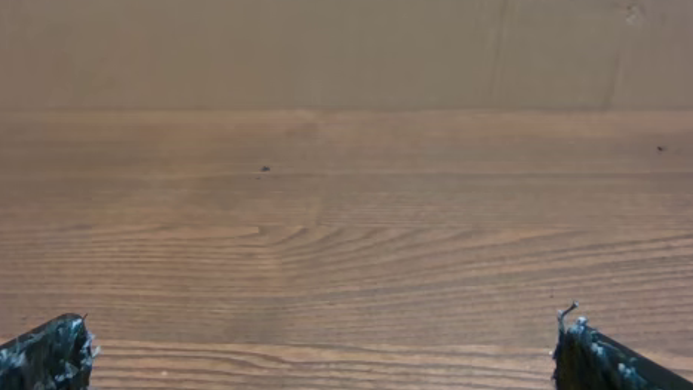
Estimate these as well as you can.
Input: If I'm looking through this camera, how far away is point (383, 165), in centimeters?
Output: Depth: 49.4cm.
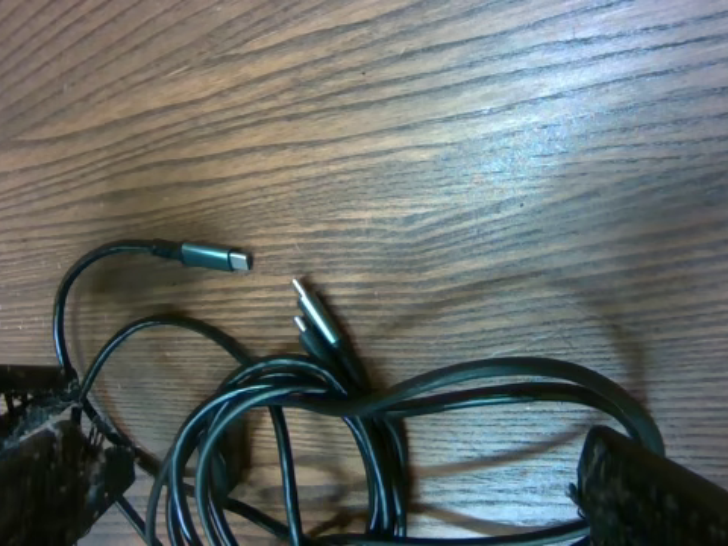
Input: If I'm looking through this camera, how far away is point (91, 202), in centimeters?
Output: Depth: 22.7cm.
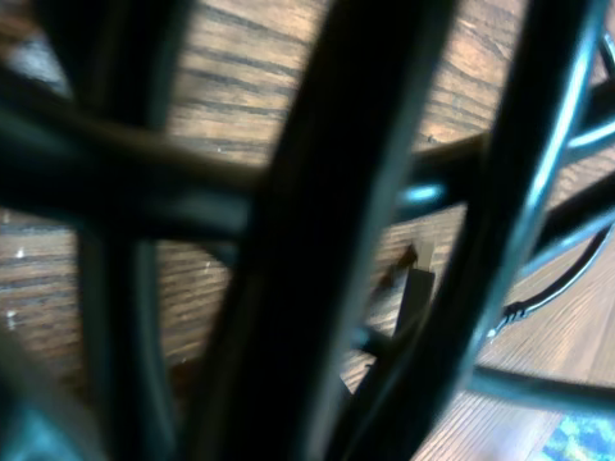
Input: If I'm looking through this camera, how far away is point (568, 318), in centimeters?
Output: Depth: 41.7cm.
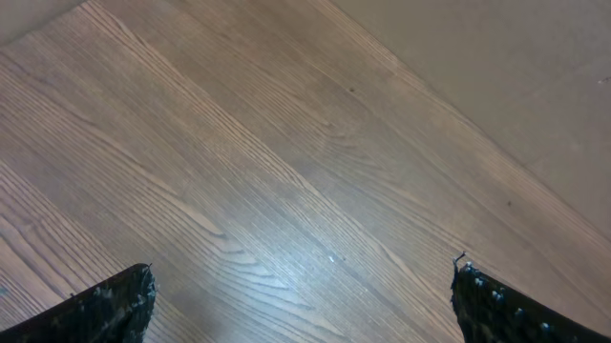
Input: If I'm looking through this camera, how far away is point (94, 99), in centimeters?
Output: Depth: 49.5cm.
